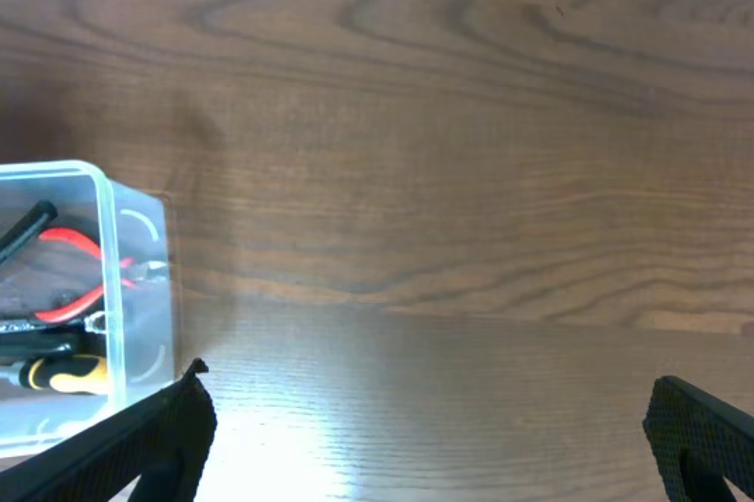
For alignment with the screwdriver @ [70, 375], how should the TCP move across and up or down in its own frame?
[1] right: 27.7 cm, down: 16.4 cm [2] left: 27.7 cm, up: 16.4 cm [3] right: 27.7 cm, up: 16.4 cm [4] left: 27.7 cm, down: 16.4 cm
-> [4]
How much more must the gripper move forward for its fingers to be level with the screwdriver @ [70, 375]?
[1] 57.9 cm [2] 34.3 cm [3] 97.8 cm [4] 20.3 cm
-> [4]
